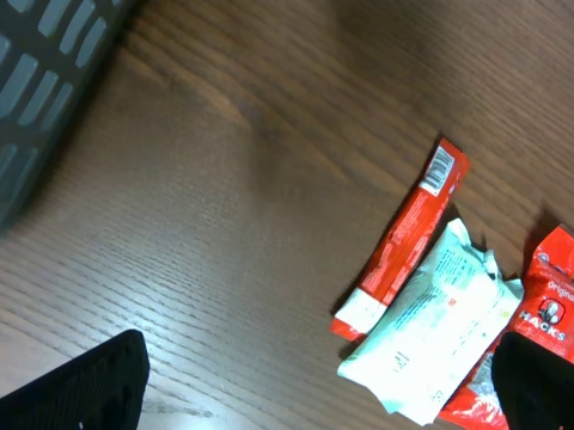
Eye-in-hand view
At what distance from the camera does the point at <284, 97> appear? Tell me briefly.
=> Looks like 26.0 cm.
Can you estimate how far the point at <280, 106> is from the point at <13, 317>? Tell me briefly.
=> Around 21.0 cm.
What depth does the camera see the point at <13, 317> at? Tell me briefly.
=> Depth: 24.7 cm.
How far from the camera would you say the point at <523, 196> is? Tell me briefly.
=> Somewhere near 28.3 cm.
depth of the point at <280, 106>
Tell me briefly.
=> About 26.0 cm from the camera.
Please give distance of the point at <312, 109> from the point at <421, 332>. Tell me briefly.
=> Somewhere around 16.7 cm.
